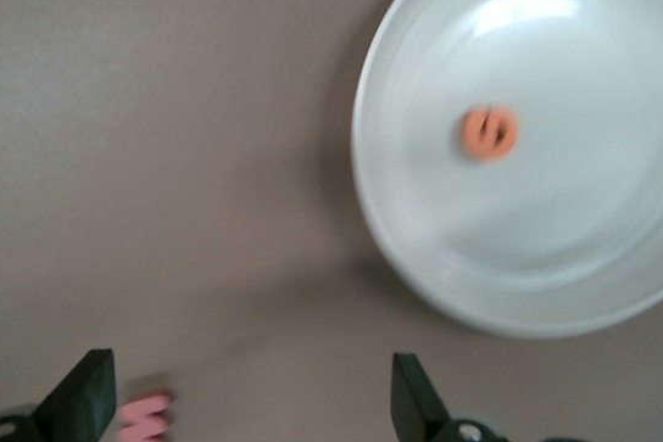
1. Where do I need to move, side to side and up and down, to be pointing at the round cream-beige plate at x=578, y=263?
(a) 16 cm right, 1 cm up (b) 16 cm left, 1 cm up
(a)
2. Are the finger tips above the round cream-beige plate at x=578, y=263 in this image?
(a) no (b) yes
(a)
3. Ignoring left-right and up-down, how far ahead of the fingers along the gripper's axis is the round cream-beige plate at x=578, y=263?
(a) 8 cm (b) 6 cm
(a)
